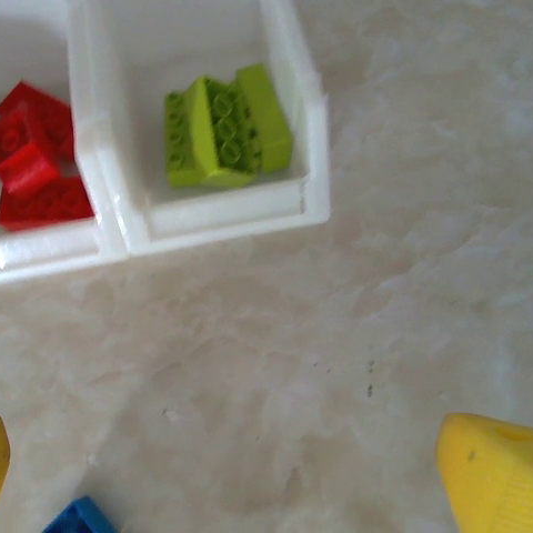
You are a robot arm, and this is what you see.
For alignment with the blue lego @ (82, 516), the direction of travel is left.
From the fingertips, the distance to the lime green brick @ (255, 86) comes to 10 inches.
The forward distance from the fingertips along the gripper's axis to the blue lego @ (82, 516) is 3 inches.
Per the wrist feed, pointing the jaws at the blue lego @ (82, 516) needs a move down.
